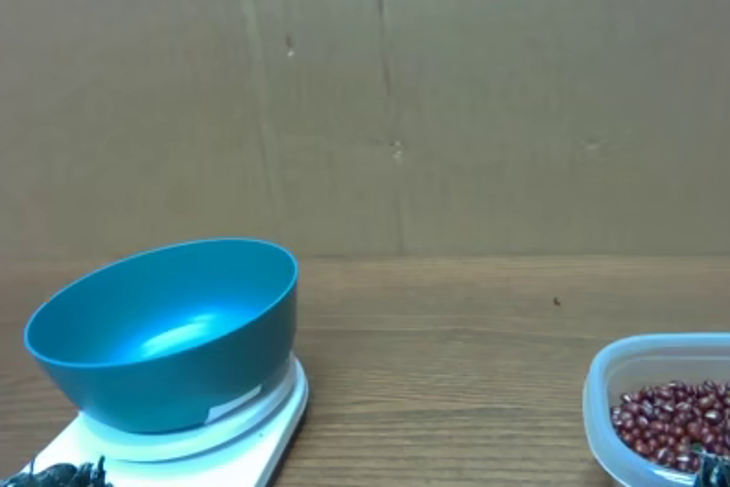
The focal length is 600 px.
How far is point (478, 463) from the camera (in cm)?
35.7
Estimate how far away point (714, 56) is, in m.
0.51
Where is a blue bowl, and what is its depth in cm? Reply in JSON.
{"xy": [159, 336], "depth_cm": 44.2}
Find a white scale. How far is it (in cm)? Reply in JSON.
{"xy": [192, 476], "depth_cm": 34.0}
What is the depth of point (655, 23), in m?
0.51
